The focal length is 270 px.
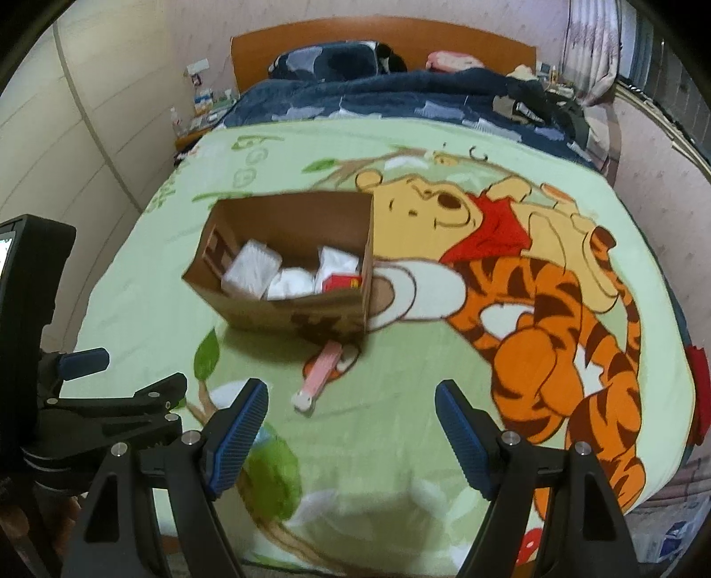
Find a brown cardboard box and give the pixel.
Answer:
(249, 313)

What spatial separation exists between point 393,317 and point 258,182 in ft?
1.646

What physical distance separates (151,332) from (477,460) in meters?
0.555

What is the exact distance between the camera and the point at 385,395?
344 mm

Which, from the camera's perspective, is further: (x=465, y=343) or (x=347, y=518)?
(x=465, y=343)

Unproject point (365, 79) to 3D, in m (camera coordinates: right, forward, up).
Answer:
(0.062, 1.041, 1.066)

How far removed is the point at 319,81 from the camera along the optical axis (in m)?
1.220

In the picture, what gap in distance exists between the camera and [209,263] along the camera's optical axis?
33.1 cm

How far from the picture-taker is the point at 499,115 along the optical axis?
0.923 m

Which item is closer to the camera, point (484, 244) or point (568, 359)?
point (568, 359)

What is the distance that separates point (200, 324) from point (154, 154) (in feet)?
4.689

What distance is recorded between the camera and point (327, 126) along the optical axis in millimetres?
797

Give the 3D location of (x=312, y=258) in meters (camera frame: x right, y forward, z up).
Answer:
(-0.067, 0.441, 0.056)

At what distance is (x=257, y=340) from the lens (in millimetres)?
398

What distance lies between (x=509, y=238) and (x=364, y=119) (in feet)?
2.154

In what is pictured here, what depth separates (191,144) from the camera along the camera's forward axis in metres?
1.216

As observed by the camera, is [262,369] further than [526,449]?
Yes

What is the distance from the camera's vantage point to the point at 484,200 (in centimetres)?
54.0

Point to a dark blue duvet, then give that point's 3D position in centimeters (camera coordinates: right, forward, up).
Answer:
(400, 98), at (20.8, 95.4, 85.9)
